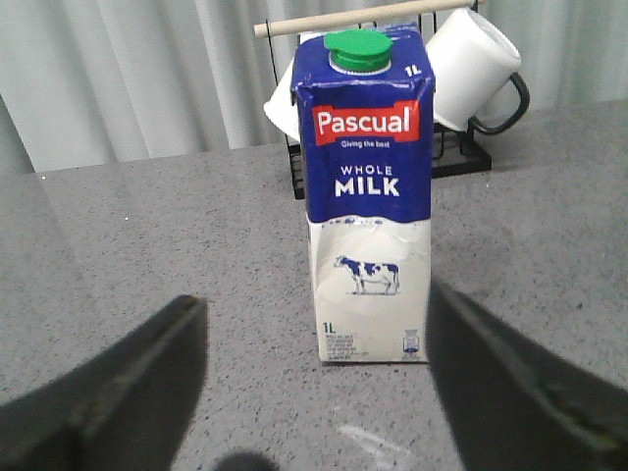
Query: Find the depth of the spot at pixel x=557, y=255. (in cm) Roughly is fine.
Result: 40 cm
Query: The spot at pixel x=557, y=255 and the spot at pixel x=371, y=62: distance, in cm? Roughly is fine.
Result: 26 cm
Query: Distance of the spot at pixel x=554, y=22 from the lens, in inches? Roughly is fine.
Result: 25 in
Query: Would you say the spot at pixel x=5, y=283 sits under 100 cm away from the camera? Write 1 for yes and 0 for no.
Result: 1
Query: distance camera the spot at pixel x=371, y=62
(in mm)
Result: 240 mm
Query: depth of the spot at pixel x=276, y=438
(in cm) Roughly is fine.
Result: 29 cm
